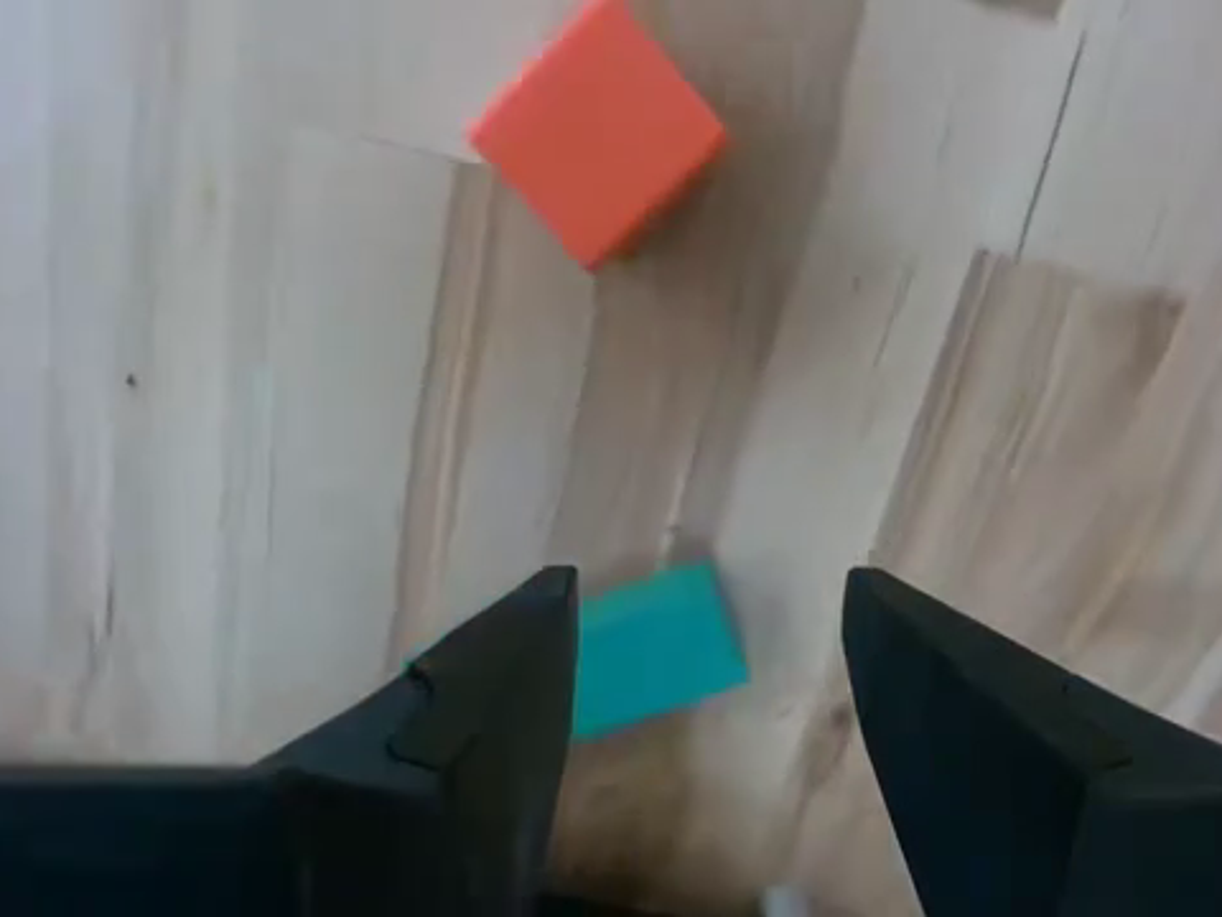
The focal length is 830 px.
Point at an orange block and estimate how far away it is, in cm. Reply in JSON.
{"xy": [596, 136], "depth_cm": 12.1}
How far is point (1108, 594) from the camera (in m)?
0.177
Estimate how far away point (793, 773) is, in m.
0.193
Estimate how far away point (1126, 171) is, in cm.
14.9
